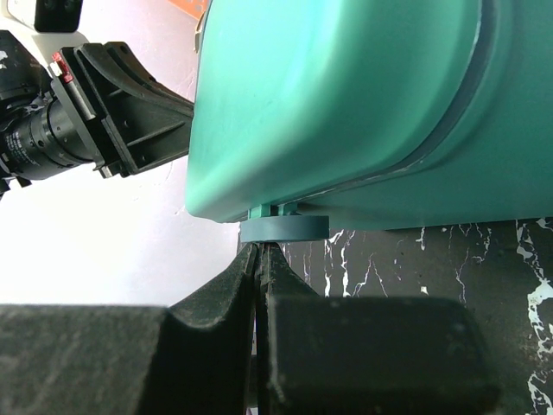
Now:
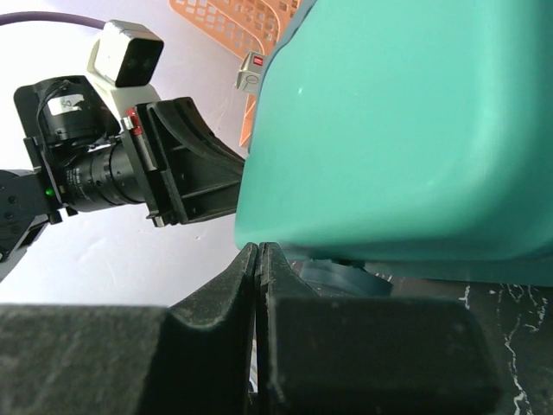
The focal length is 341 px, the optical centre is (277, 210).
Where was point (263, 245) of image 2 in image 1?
on the gripper
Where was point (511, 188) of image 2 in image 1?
[358, 66]
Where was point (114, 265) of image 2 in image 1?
[94, 247]
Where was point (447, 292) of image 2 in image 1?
[405, 236]
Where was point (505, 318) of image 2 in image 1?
[456, 253]
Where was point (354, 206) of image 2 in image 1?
[252, 127]
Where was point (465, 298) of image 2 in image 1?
[421, 239]
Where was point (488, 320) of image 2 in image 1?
[441, 257]
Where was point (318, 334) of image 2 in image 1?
on the gripper
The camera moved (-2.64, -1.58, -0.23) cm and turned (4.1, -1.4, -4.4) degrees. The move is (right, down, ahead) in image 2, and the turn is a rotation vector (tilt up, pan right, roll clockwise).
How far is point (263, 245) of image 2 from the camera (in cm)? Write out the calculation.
Same point in image 1: it moves with the camera, so can't triangulate
Depth ~ 13.7 cm
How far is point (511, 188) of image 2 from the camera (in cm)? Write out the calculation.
Same point in image 1: (358, 66)
Lens distortion: small
Corrected for the turn = (358, 66) rotated by (-4.1, 1.4, 4.4) degrees = (374, 100)
Disparity in x = 374 - 511 = -137 px
Pixels from centre = 374 - 277 = 97 px
Depth = (focal length * move right - pixels from centre * move ahead) / disparity = (341 * (-2.64) - 97 * (-0.23)) / (-137) = (-900.24 - (-22.31)) / (-137) = -877.93 / (-137) = 6.4 cm
